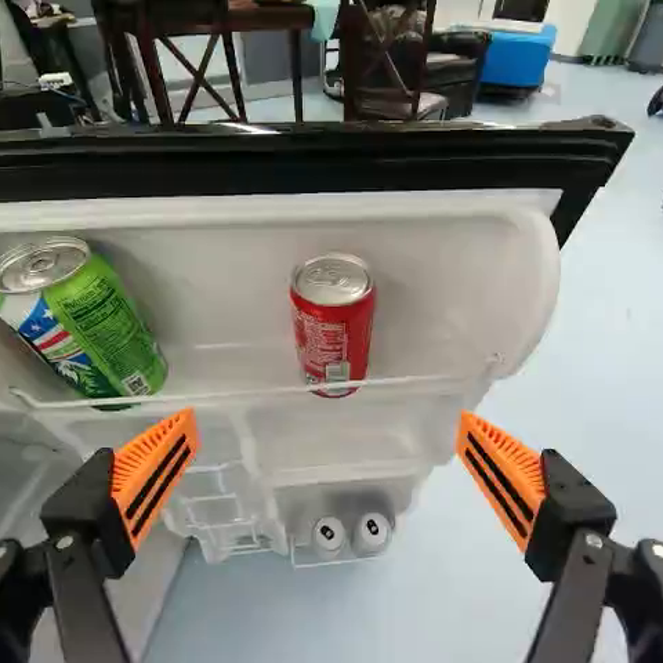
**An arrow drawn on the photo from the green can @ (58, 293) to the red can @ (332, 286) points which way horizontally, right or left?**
right

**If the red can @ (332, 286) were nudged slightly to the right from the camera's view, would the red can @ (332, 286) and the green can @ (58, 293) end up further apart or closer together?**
further apart

